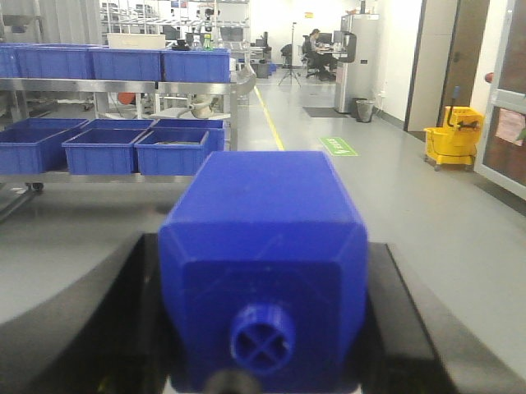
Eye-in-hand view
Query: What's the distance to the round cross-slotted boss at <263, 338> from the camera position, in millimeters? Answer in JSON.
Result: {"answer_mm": 78}
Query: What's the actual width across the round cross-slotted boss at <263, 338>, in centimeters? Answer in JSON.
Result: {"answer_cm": 1.2}
